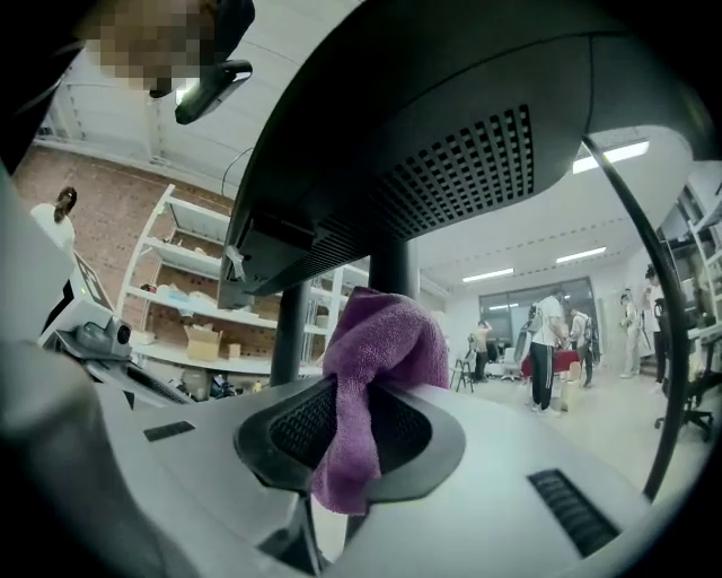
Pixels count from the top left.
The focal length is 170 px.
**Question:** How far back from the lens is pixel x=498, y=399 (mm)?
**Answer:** The depth is 2144mm.

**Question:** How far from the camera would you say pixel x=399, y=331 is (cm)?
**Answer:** It's roughly 10.1cm from the lens.

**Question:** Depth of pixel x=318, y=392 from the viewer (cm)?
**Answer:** Somewhere near 8.3cm.

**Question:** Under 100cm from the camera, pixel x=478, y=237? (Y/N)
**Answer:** N

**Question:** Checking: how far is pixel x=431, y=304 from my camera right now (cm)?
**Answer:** Close to 493.0cm.

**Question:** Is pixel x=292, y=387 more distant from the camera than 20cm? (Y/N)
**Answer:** N

